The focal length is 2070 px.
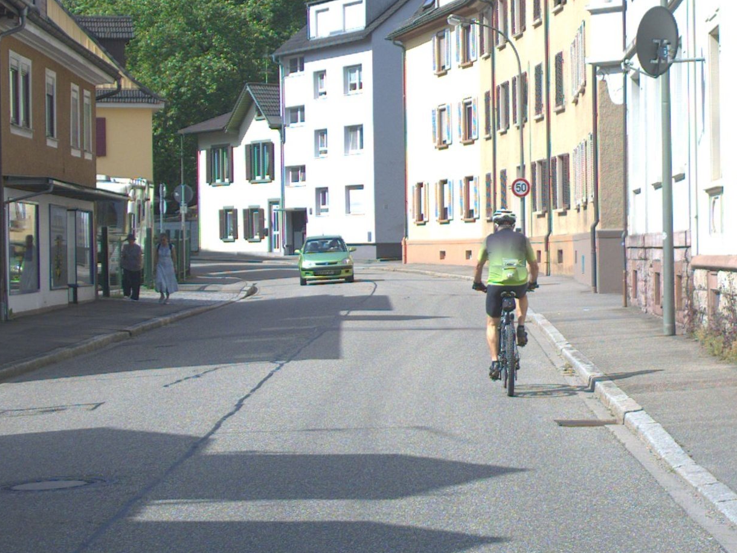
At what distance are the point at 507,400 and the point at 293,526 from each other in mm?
8396

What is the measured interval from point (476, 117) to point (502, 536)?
67165mm

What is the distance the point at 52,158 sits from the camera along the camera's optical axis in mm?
39876

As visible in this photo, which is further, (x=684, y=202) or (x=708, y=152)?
(x=684, y=202)

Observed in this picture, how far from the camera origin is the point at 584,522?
36.4ft

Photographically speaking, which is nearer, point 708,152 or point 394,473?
point 394,473

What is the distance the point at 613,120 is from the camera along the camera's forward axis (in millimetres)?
47571

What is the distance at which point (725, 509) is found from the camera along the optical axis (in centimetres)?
1160

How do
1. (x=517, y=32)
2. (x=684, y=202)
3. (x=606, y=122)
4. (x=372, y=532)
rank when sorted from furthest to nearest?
(x=517, y=32) > (x=606, y=122) > (x=684, y=202) > (x=372, y=532)

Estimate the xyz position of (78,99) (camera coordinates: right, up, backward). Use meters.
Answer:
(-5.98, 3.64, -43.03)

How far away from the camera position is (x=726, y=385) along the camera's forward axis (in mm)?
18297

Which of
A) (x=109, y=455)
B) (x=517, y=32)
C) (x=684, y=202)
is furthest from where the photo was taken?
(x=517, y=32)

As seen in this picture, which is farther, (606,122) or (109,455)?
(606,122)

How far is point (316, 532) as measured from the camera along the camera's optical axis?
10775 mm

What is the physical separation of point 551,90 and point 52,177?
2868 cm

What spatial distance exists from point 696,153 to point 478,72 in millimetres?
49091

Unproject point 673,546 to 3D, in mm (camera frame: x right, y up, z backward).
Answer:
(1504, -1318, -10161)

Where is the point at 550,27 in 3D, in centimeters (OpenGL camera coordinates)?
(558, 760, -6333)

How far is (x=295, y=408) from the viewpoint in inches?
722

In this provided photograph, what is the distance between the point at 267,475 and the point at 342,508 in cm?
179

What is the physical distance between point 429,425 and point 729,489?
4.75 metres

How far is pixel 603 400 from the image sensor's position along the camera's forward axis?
19.1 m

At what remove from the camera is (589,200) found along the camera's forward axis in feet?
187
